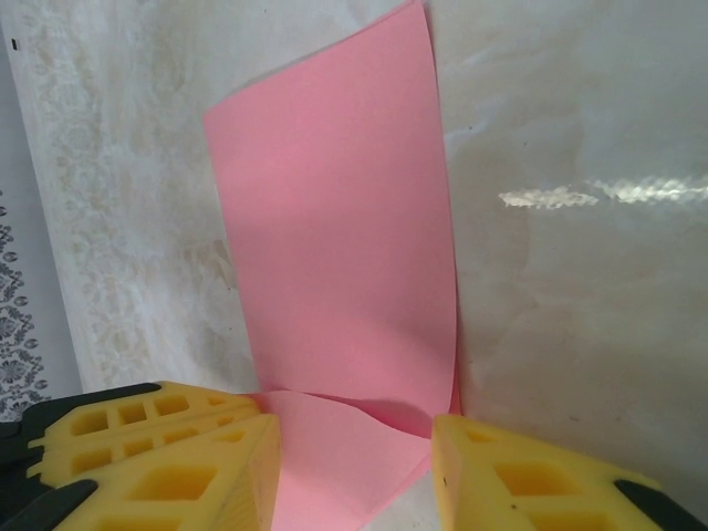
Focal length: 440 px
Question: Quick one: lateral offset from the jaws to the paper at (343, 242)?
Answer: Left by 0.3 centimeters.

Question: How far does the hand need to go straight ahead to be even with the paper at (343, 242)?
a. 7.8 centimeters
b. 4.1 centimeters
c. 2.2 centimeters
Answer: b

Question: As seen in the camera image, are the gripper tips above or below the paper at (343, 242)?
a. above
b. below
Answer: b

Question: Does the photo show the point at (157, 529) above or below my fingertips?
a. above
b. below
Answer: b

